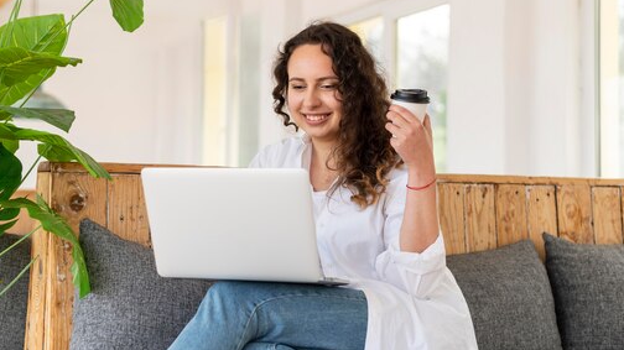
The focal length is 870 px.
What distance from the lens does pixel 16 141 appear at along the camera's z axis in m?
1.86

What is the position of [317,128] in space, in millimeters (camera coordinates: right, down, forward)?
(13, -112, 2075)

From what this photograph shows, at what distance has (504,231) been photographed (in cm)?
250

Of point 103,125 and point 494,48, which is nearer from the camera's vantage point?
point 494,48

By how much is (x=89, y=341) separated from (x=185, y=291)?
23cm

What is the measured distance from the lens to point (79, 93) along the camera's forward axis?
25.5 ft

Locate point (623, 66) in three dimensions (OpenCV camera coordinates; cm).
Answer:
(142, -50, 403)

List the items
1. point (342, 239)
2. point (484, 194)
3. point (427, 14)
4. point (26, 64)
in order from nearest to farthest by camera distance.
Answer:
point (26, 64), point (342, 239), point (484, 194), point (427, 14)

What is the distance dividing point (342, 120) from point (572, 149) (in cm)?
232

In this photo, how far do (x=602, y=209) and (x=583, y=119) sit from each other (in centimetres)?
152

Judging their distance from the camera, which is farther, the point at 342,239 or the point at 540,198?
the point at 540,198

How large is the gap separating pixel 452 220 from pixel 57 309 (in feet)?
3.52

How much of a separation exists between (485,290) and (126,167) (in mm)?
955

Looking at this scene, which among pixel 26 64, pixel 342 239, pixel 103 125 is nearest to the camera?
pixel 26 64

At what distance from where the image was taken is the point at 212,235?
159 centimetres

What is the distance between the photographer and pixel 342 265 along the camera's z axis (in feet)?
6.35

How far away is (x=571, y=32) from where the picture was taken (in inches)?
162

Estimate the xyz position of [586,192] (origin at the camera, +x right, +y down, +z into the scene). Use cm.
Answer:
(83, 5, 267)

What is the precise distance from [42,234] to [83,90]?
6.05 meters

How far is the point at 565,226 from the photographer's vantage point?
2.61 meters

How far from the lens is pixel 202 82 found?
747cm

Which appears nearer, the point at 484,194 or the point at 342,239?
the point at 342,239

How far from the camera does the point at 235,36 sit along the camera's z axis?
22.9ft
